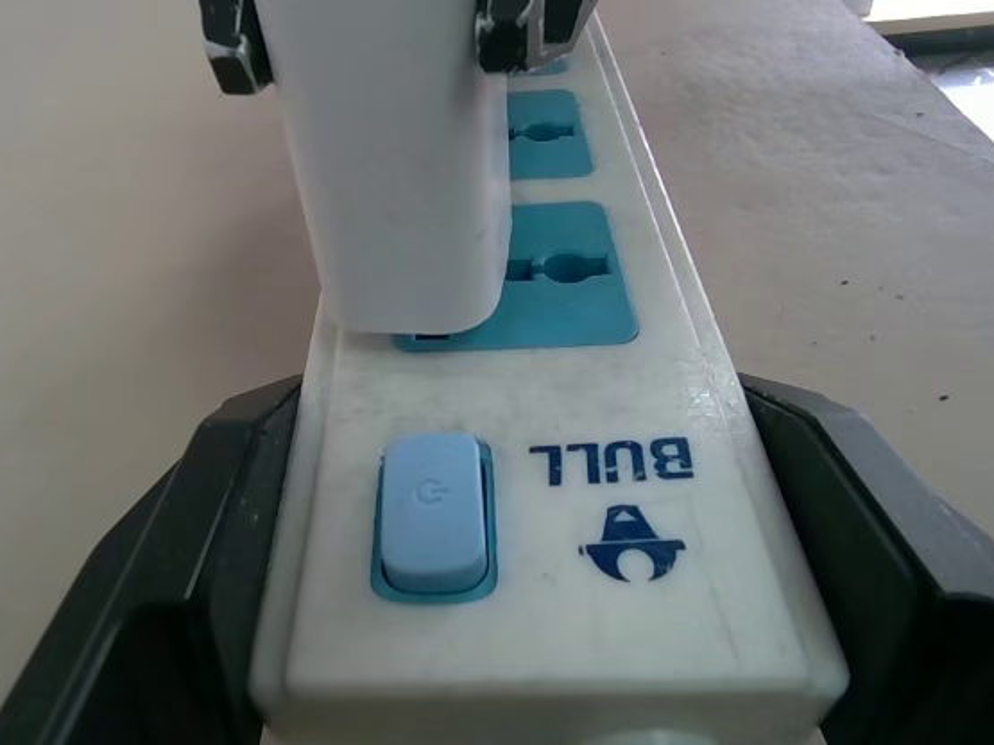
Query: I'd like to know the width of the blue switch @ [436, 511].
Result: approximately 0.4 inches
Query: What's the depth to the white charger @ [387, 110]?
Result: approximately 2.6 inches
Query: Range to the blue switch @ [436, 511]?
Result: approximately 2.9 inches
